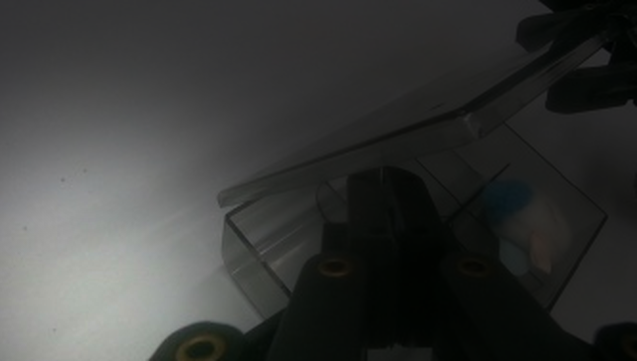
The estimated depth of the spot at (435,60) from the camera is 0.349 m.
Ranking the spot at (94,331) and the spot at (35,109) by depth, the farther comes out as the spot at (35,109).
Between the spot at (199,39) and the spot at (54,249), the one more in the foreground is the spot at (54,249).
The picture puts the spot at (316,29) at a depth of 0.325 m.
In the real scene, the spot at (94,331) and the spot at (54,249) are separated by 0.042 m, point to point.
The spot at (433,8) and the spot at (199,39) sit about 0.237 m from each other.
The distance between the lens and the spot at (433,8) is 0.399 m.
